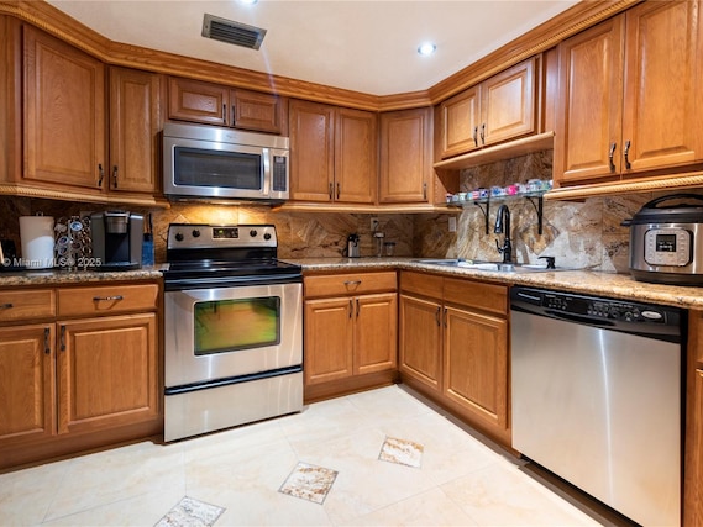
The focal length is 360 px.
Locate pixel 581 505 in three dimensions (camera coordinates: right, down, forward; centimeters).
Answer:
(99, 104, 160)

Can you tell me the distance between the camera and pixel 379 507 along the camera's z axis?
1560 mm

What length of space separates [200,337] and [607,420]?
2.02 m

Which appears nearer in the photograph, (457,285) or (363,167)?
(457,285)

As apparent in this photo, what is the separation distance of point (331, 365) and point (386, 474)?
2.92ft

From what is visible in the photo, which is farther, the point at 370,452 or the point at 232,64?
the point at 232,64

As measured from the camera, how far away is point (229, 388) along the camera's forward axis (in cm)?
217

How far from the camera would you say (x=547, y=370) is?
5.65 feet

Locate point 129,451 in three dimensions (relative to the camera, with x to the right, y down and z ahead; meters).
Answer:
(-1.22, 1.03, 1.94)

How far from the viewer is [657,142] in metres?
1.63

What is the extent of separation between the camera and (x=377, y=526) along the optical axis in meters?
1.46

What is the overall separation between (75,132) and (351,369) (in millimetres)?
2276

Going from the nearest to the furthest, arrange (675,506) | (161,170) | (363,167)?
(675,506) < (161,170) < (363,167)

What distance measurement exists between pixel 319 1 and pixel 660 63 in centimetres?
156

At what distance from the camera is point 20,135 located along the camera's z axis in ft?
5.90

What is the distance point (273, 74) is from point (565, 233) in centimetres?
223

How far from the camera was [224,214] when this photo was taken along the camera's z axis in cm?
278

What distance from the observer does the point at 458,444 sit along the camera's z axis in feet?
6.72

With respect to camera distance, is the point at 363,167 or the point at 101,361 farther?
the point at 363,167

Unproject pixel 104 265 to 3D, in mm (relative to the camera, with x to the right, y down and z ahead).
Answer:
(-1425, 15, 2040)

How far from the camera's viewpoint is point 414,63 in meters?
2.48

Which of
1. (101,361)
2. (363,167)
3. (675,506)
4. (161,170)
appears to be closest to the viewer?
(675,506)

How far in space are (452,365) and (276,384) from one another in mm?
1123
